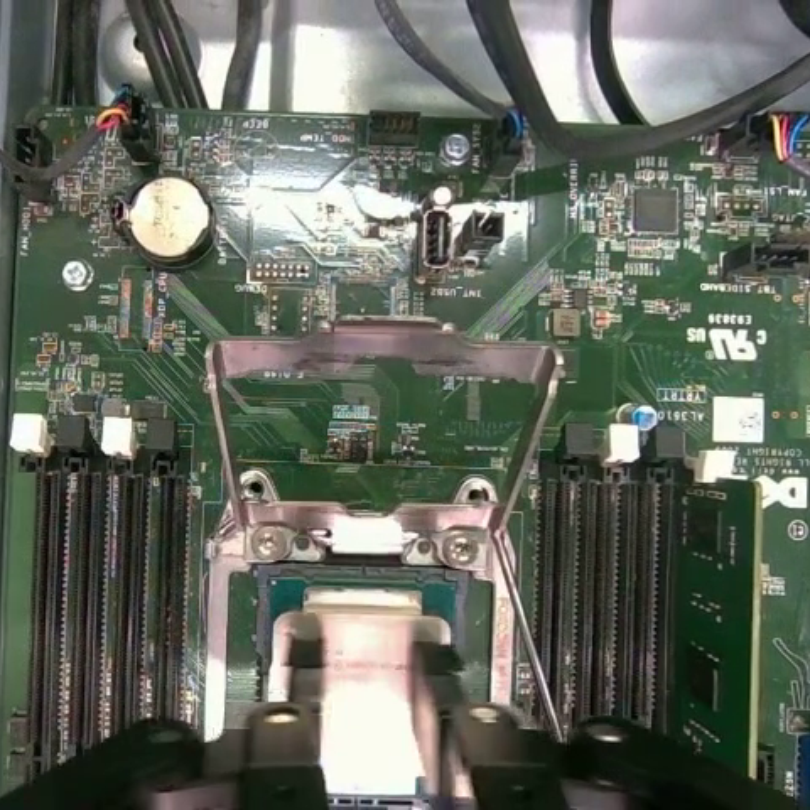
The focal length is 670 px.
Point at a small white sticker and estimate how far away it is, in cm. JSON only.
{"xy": [736, 414], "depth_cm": 17.1}
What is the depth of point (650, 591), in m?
0.166
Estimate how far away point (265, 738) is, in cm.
9.9
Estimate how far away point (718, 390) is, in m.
0.171
